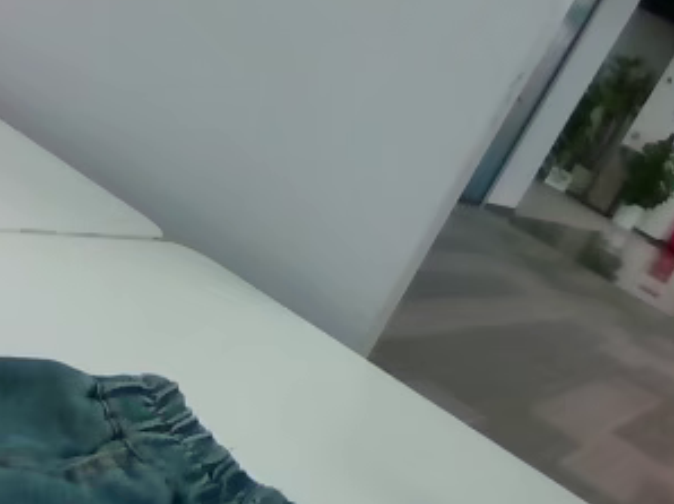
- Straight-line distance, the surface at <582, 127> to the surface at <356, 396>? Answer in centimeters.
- About 481.9 centimeters, straight-line.
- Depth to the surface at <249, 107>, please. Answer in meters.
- Around 0.952 meters.
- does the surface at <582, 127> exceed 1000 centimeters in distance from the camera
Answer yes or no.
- No
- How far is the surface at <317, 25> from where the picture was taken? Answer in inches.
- Roughly 36.8 inches from the viewpoint.
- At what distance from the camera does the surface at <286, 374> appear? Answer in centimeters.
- Depth: 73.8 centimeters.
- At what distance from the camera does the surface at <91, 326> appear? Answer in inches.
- Depth: 25.6 inches.
